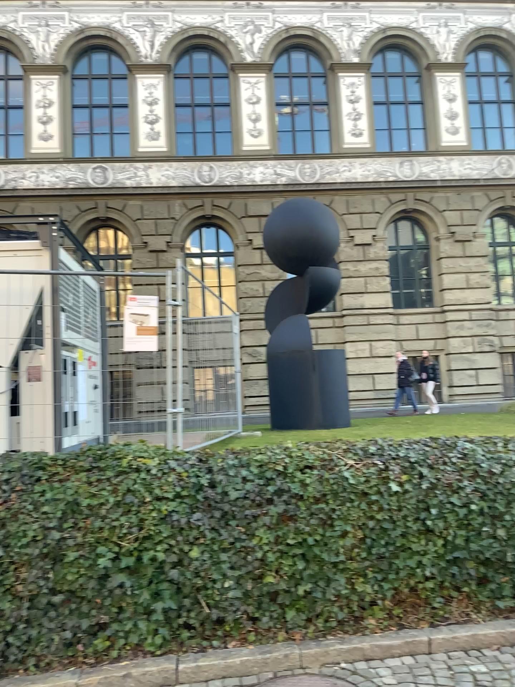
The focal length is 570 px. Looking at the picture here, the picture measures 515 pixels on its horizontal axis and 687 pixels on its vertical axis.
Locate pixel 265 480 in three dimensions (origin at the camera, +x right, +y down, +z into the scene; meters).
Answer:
(0.06, 1.00, 3.94)

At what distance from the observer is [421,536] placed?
3900mm

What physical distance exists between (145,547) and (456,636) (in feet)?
6.81

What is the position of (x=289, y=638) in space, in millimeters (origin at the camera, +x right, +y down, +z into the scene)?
(215, 1951, 3676)

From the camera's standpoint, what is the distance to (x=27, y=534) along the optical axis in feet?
12.1

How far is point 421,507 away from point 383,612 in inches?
29.2

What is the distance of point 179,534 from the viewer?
3773 mm

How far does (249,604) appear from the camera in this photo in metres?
3.77

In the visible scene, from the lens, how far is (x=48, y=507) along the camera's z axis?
12.4ft

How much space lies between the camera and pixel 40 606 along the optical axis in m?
3.64

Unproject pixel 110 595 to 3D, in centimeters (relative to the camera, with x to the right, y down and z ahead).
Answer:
(-95, 168, 369)

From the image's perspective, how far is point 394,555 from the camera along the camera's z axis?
387 cm

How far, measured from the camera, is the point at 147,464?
3.98 metres

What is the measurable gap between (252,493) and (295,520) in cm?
34

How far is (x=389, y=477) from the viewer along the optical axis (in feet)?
13.0
